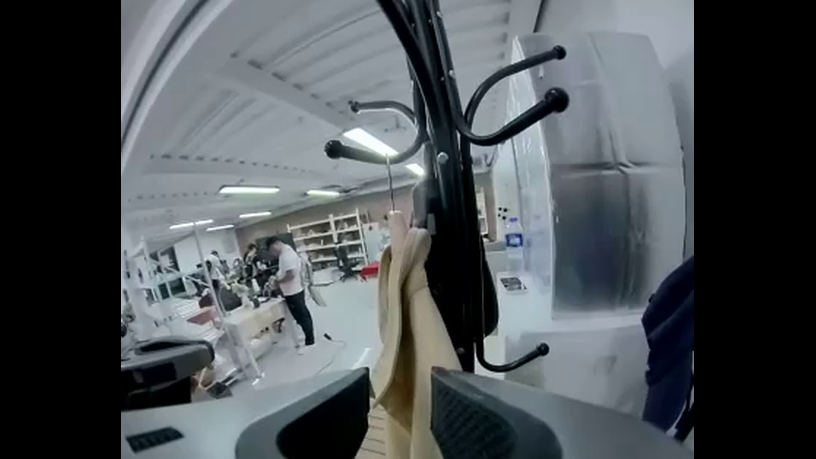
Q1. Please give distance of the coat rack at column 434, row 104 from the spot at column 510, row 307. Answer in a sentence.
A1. The Euclidean distance from the coat rack at column 434, row 104 to the spot at column 510, row 307 measures 537 millimeters.

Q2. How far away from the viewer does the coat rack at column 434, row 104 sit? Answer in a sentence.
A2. The distance between the camera and the coat rack at column 434, row 104 comes out to 230 millimeters.

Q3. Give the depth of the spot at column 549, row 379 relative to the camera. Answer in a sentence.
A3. Along the camera's viewing axis, the spot at column 549, row 379 is 401 millimeters out.

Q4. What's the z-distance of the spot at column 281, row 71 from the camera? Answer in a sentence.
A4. From the lens, the spot at column 281, row 71 is about 1467 millimeters away.

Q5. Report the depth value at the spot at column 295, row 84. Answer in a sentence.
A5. Measured from the camera, the spot at column 295, row 84 is 1694 millimeters away.

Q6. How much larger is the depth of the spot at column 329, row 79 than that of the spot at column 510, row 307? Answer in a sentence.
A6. Depth-wise, the spot at column 329, row 79 exceeds the spot at column 510, row 307 by 1237 millimeters.

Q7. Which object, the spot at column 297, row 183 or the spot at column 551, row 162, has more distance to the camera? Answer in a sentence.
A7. For the spot at column 297, row 183 versus the spot at column 551, row 162, the deeper object is the spot at column 297, row 183.

